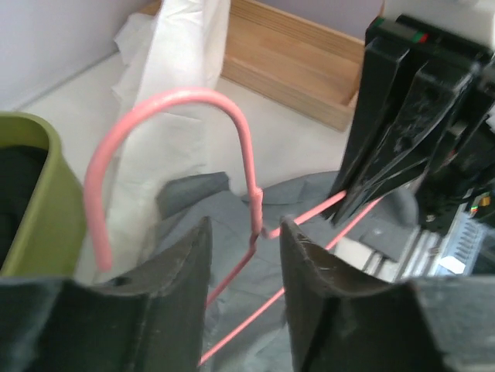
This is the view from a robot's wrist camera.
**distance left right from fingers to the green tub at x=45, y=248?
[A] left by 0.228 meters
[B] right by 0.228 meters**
[A] left by 0.228 meters

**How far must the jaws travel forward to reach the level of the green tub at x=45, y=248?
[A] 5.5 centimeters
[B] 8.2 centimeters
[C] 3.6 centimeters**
[B] 8.2 centimeters

